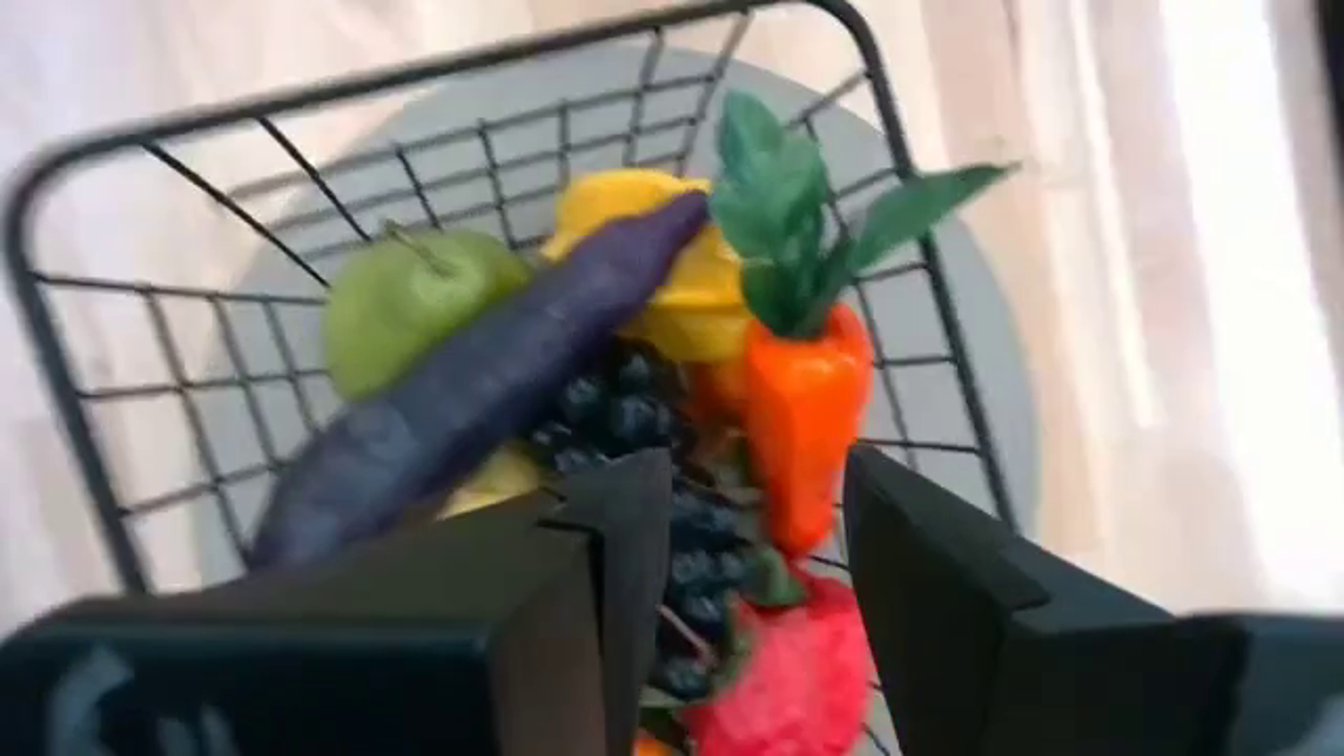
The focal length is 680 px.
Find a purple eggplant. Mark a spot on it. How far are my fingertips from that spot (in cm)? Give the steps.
Where the fingertips would meet: pixel (734, 490), depth ≈ 10.9 cm
Purple eggplant: pixel (465, 400), depth ≈ 19.5 cm
Forward = object depth - fingertip depth = 19.5 - 10.9 = 8.6 cm
Right of the fingertips ≈ -6.9 cm
Down from the fingertips ≈ -1.1 cm
Distance = √(forward² + right² + down²) = √(8.6² + (-6.9)² + (-1.1)²) = 11.1 cm
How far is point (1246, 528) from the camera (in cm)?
36.4
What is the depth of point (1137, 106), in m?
0.356
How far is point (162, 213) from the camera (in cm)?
27.0
